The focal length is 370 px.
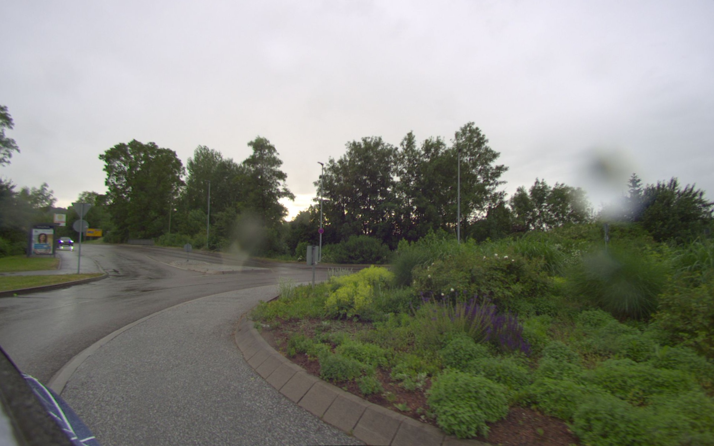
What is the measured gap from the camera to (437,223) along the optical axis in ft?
99.2

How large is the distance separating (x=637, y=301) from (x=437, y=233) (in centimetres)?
2535

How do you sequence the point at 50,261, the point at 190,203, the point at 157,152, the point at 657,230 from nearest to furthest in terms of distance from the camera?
the point at 50,261
the point at 657,230
the point at 157,152
the point at 190,203

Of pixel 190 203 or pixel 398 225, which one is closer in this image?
pixel 398 225

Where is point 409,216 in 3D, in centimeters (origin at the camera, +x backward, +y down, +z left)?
(-3038, -42, -475)

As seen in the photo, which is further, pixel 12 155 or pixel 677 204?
pixel 12 155

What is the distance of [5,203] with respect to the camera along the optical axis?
102ft

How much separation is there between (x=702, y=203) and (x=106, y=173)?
8629 cm

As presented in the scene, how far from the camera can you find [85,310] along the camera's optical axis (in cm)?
874

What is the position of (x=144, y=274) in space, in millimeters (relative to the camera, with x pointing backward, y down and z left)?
(-21503, 2977, 12023)

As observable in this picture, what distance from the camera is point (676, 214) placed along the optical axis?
1214 inches

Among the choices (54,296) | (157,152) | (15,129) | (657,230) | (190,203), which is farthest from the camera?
(190,203)

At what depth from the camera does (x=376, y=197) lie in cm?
3209

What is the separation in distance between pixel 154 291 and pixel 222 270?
10650 mm

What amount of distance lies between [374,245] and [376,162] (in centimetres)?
862

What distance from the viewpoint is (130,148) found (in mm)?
68020

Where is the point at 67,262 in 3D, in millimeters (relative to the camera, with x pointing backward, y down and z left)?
(-27287, 2905, 20856)

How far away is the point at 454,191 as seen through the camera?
32027mm

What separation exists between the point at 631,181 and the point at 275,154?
34.2 metres

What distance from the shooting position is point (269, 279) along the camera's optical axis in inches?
701

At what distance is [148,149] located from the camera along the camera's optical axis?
68422mm

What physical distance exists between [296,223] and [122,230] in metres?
52.7

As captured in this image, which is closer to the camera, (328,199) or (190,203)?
(328,199)
